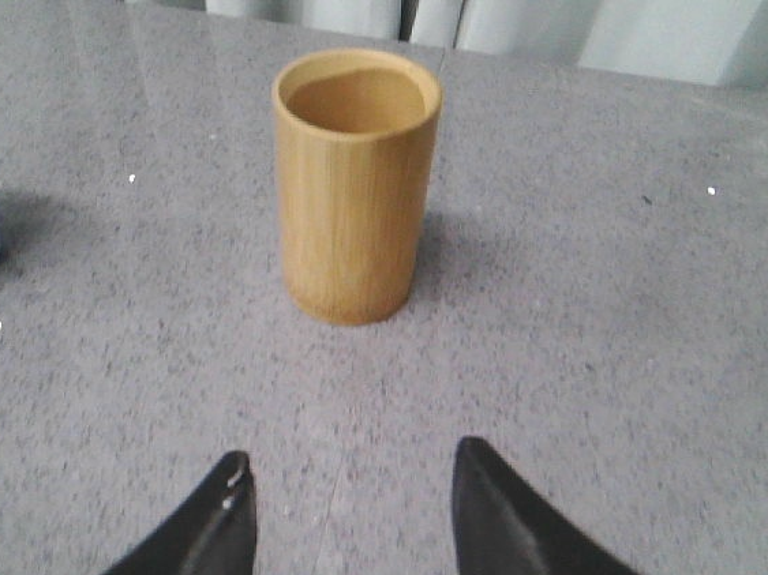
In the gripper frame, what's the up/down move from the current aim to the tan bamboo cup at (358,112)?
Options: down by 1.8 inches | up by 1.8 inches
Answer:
up by 1.8 inches
